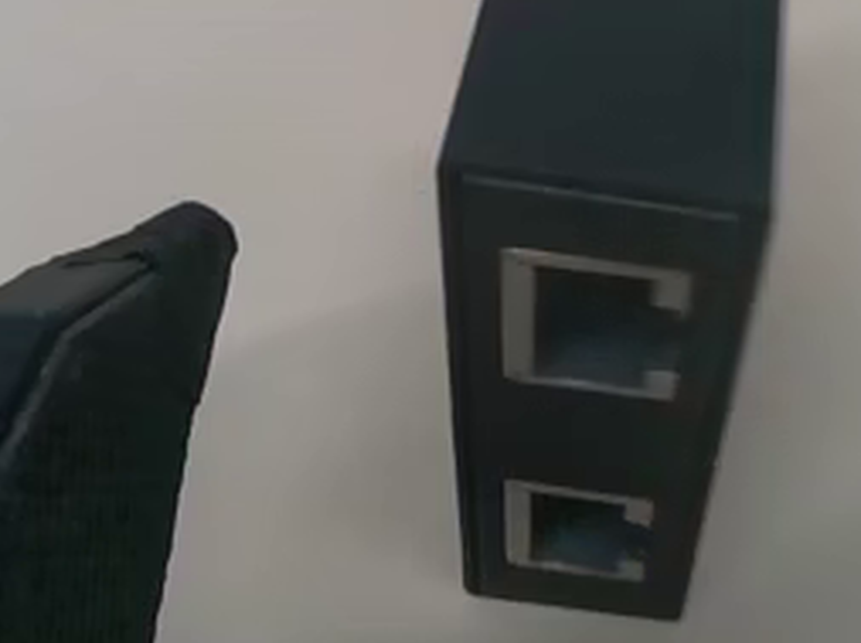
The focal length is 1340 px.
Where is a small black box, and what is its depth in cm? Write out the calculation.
Pixel: (607, 175)
Opposite edges: (444, 155), (771, 198)
Apparent size = sqrt((771 - 444)**2 + (198 - 155)**2) = 330 px
True size ~ 2.0 cm
Depth = focal length * true size / apparent size = 1340 * 2.0 / 330 = 8.1 cm
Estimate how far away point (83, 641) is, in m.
0.072
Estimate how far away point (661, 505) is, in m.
0.099
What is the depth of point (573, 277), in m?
0.086
